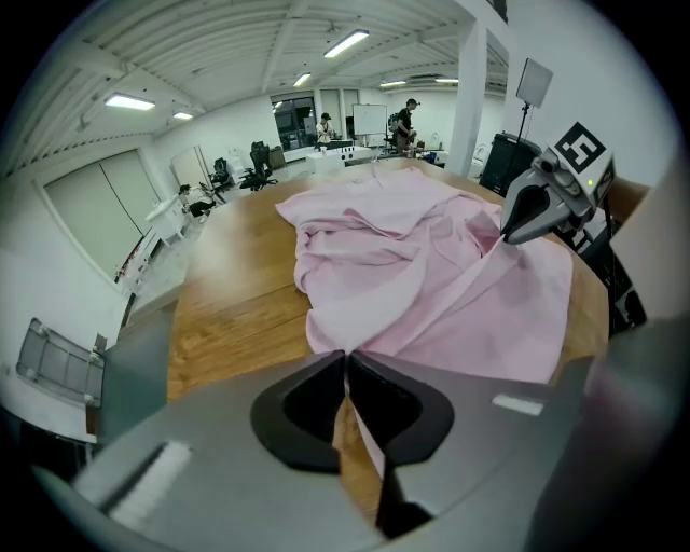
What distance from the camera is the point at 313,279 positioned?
222mm

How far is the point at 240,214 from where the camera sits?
43.9 cm

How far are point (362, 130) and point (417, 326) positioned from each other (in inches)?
221.59

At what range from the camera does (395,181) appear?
463 millimetres

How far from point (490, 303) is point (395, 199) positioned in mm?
308

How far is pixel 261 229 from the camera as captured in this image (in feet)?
1.18

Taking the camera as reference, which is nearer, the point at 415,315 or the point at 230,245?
the point at 415,315

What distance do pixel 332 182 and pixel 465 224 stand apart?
40.4cm

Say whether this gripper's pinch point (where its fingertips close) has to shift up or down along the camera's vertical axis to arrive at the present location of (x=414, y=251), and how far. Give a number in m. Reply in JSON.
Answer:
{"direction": "up", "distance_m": 0.086}

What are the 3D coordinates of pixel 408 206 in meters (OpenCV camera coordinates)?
(0.149, -0.150, 0.339)

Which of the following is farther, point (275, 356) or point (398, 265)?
point (398, 265)

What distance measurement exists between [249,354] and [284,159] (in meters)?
6.30

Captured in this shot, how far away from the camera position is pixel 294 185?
534mm

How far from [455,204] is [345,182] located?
33.7 centimetres

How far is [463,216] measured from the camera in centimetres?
32.2

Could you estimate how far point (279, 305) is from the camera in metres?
0.22

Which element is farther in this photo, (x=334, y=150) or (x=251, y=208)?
(x=334, y=150)

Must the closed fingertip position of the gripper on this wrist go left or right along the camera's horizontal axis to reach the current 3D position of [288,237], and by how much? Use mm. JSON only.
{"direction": "left", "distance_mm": 119}

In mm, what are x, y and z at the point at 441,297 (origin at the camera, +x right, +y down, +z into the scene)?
(124, 31, 185)

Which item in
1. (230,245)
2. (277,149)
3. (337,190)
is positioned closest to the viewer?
(230,245)

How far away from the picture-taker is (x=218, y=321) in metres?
0.21

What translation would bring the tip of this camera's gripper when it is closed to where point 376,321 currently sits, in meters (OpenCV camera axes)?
(0.027, -0.004, 0.047)

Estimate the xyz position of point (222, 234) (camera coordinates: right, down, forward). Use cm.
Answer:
(-32.0, -10.2, 37.4)

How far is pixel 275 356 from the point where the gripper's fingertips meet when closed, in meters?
0.12

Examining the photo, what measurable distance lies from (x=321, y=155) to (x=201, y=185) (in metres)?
2.75

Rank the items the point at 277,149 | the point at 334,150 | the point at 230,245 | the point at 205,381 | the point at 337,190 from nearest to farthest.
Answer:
1. the point at 205,381
2. the point at 230,245
3. the point at 337,190
4. the point at 334,150
5. the point at 277,149

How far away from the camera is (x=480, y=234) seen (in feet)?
0.77
